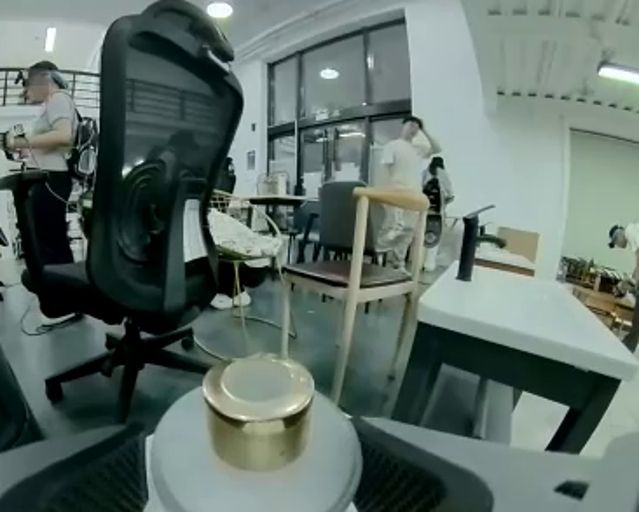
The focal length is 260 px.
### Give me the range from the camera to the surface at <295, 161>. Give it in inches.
223.9

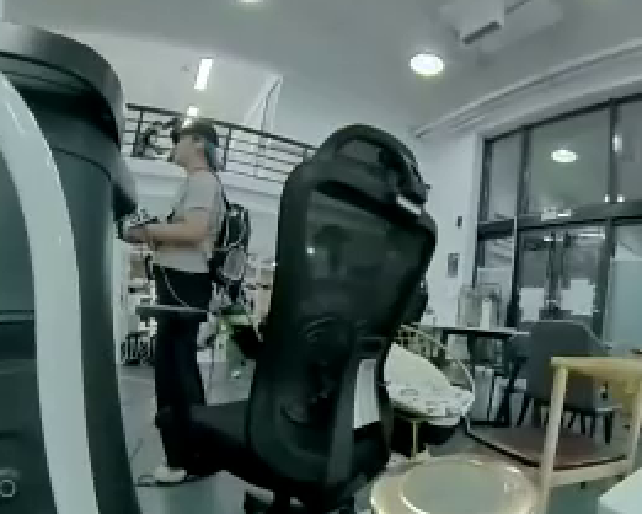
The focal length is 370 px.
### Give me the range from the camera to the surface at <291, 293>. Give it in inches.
28.2

